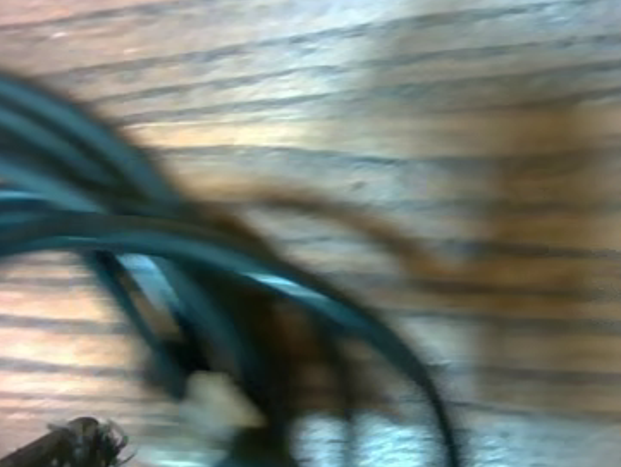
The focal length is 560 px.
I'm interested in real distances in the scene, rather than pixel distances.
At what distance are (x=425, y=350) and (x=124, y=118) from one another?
0.219 ft

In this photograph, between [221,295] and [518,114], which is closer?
[518,114]

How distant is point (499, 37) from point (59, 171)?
0.08 meters

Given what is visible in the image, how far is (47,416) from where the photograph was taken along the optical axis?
0.12 m

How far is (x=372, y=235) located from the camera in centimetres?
9.5

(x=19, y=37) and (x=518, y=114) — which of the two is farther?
(x=19, y=37)

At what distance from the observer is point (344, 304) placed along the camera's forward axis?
0.324ft

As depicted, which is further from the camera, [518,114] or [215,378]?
[215,378]

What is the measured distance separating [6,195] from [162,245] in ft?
0.11

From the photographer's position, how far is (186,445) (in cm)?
11.6

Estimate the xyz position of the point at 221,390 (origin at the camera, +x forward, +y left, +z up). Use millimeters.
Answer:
(106, 16, -29)

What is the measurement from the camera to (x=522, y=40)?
8.2 centimetres

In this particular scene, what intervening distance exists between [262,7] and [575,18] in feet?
0.16

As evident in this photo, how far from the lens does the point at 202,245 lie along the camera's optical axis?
0.10 metres

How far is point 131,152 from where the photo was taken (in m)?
0.10

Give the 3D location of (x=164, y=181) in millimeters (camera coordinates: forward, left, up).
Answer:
(104, 25, 9)

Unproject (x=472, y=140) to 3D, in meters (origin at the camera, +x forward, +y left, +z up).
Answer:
(0.087, -0.026, 0.015)

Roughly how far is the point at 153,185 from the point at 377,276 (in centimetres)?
4.3

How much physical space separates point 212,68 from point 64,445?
0.205 feet

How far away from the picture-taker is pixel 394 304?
0.10 m

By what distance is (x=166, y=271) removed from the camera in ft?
0.34
